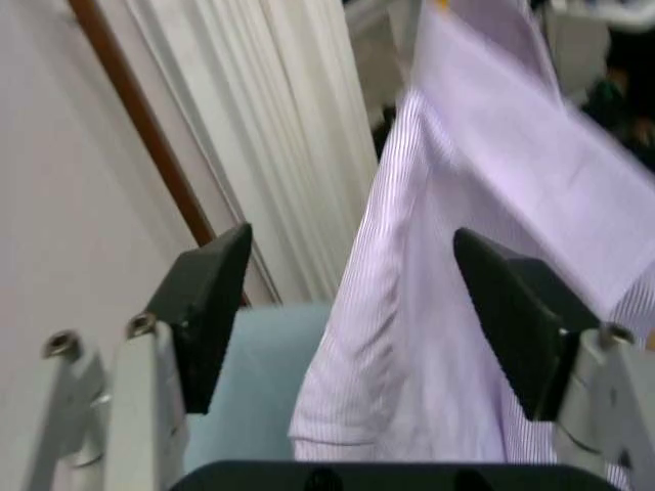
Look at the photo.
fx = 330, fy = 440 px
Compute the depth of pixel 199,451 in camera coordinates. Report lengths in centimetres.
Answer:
56.3 cm.
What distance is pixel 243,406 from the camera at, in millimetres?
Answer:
688 mm.
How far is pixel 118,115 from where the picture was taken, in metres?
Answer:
0.731 m.
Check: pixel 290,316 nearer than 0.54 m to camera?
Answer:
Nope.
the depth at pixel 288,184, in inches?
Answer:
47.0 in.
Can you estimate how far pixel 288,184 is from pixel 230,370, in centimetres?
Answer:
61.9 cm.
